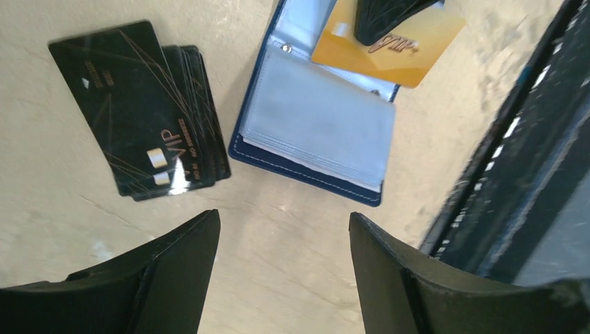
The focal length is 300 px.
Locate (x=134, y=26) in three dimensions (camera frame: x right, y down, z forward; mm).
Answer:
(-88, -77, 158)

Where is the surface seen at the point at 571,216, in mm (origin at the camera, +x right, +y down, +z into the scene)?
(279, 48, 304)

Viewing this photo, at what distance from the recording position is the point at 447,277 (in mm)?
72

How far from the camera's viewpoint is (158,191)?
19.0 centimetres

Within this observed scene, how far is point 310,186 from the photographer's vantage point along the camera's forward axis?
228 millimetres

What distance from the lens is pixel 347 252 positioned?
0.847 ft

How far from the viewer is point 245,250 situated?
0.764ft

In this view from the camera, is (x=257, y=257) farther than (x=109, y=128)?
Yes

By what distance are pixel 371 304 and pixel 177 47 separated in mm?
163

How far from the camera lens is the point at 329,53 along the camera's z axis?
18.9 centimetres

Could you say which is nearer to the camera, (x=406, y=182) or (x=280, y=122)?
(x=280, y=122)

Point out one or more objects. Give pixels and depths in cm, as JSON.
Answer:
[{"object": "orange-gold credit card", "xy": [400, 53], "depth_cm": 19.3}, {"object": "black rail", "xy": [515, 154], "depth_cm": 26.3}]

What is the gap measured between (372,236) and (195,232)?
65mm

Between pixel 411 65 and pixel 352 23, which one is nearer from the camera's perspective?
pixel 352 23

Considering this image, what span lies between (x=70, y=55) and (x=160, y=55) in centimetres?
4.4

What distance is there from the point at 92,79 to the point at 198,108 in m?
0.06

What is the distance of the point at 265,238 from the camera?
23.3cm

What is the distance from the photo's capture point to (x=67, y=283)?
0.214 feet
